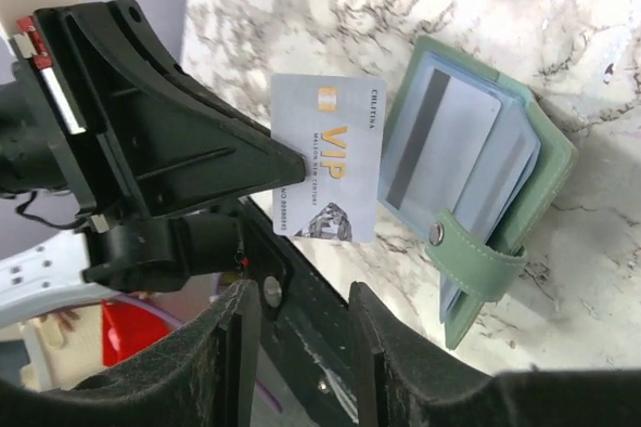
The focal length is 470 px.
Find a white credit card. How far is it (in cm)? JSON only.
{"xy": [328, 107], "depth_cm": 22.0}
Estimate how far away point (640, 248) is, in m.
0.195
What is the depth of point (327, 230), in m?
0.250
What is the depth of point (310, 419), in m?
0.422
